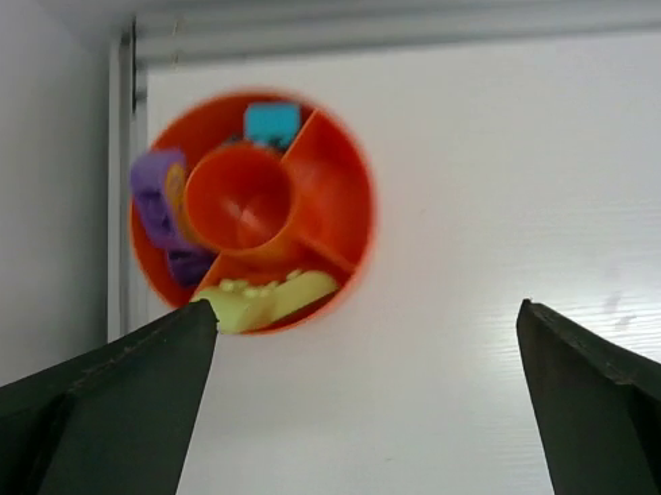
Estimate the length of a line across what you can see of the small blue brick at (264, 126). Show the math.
True size ≈ 3.3 cm
Endpoints: (244, 126), (298, 126)
Size in pixels = 298 - 244 = 54 px
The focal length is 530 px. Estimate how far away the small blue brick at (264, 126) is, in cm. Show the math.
Depth = focal length · true size / size in pixels = 530 · 3.3 / 54 = 32.4 cm
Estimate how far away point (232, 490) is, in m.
0.377
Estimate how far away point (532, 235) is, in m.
0.405
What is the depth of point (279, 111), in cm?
32.5
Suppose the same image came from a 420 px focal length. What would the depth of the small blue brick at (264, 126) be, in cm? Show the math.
Depth = focal length · true size / size in pixels = 420 · 3.3 / 54 = 25.7 cm
